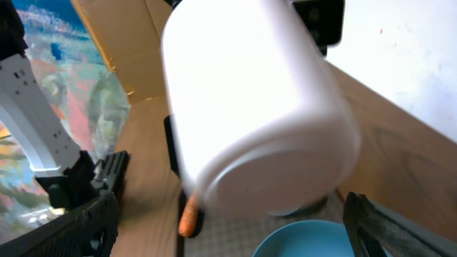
[INFO] TCP advance needed to reach the light blue cup near (310, 238): 0.177 m.
[INFO] fingertip line-up move for the light blue cup near (310, 238): Right: 0.126 m / down: 0.227 m.
